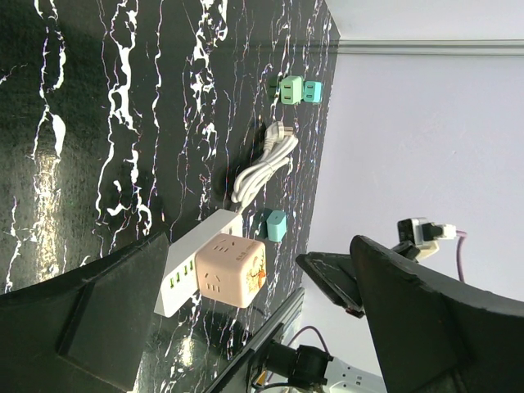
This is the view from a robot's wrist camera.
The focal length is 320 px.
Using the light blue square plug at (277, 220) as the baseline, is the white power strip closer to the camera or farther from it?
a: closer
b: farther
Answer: a
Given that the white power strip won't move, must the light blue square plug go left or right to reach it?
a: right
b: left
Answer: b
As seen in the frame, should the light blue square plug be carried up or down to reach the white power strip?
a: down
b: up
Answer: a
